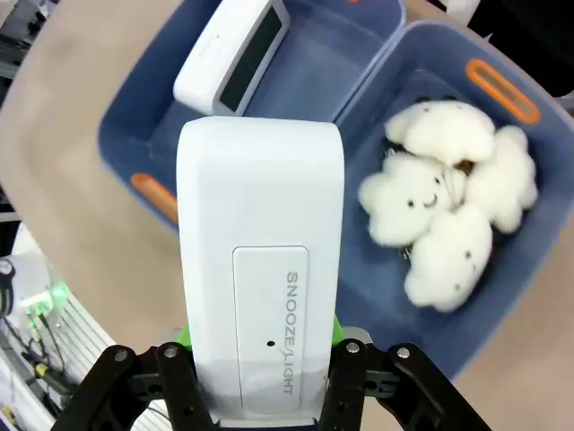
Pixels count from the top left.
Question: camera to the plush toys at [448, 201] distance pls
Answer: 25.3 cm

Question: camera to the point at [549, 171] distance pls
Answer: 23.6 cm

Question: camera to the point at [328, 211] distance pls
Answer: 8.7 cm

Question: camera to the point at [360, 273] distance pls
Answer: 31.9 cm

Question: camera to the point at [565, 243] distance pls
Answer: 27.0 cm

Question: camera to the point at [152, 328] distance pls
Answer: 38.2 cm

